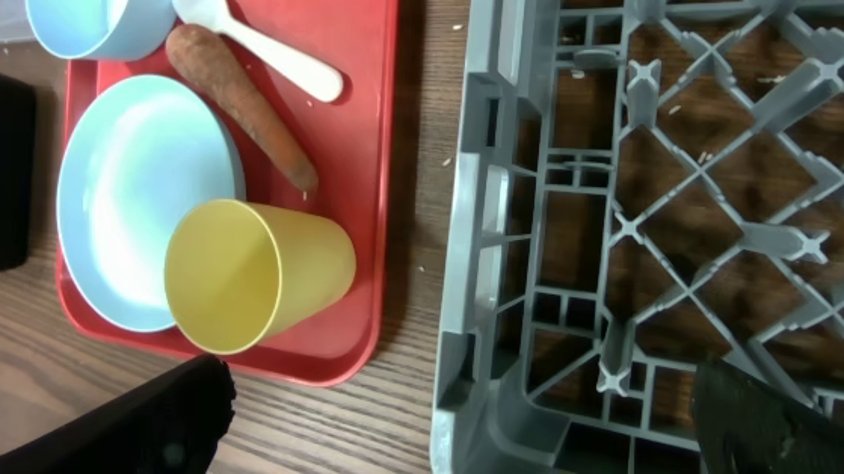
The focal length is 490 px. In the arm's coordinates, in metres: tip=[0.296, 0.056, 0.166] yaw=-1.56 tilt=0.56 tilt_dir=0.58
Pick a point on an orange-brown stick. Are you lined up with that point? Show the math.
Orange-brown stick: at (203, 61)
Going straight down, the gripper lands at: (566, 279)
Offset right in the picture ≈ -0.226 m
Offset up in the picture ≈ 0.132 m
Picture right, in the arm's axes = (cos(yaw), sin(yaw)) = (cos(-1.56), sin(-1.56)) = (0.011, -1.000)
Picture up, in the arm's axes = (-sin(yaw), cos(yaw)) = (1.000, 0.011)
Move = offset right × picture right + offset up × picture up = -0.226 × (0.011, -1.000) + 0.132 × (1.000, 0.011) = (0.130, 0.227) m
New position = tip + move = (0.296, 0.056) + (0.130, 0.227) = (0.426, 0.283) m
Distance to move = √(0.130² + 0.227²) = 0.262 m
Lined up (within 0.02 m)? 0.262 ≥ 0.02, so no
